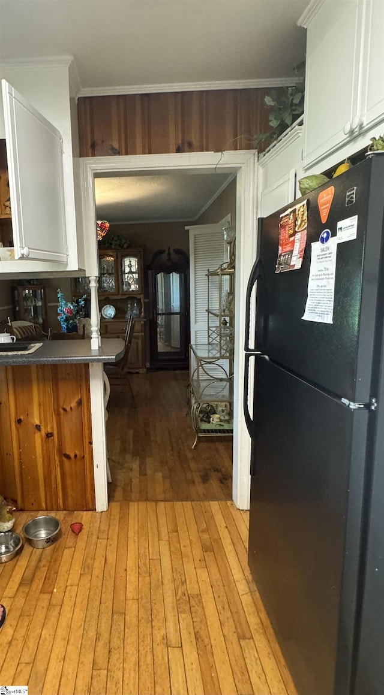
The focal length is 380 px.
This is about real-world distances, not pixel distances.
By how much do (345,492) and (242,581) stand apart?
121 centimetres

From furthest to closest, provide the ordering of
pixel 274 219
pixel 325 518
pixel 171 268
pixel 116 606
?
pixel 171 268 → pixel 116 606 → pixel 274 219 → pixel 325 518

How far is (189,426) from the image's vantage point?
3.96 meters

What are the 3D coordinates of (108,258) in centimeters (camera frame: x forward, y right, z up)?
(602, -131, 140)

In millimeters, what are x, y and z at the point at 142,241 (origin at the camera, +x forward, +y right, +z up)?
(6414, -828, 1781)

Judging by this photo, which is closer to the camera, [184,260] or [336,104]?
[336,104]

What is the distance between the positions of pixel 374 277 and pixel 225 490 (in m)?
2.18

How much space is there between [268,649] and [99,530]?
112cm

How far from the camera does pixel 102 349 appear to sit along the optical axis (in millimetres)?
2201

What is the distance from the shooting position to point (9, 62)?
5.92 ft

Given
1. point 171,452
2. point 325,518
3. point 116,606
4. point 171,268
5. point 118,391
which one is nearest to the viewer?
point 325,518

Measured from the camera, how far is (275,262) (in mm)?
1401

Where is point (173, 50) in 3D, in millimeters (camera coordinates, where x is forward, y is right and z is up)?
(1718, -82, 1334)

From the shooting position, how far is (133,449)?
11.2ft

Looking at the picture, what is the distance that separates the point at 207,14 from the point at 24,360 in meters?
1.71

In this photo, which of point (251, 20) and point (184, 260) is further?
point (184, 260)

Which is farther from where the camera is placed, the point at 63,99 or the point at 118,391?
the point at 118,391

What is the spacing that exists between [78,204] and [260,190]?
0.99 m

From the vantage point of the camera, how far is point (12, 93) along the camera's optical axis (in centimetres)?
144

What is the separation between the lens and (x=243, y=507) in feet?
7.97

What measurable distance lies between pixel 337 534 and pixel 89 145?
218cm

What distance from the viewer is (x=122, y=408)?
4504mm

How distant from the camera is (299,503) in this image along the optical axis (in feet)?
3.99
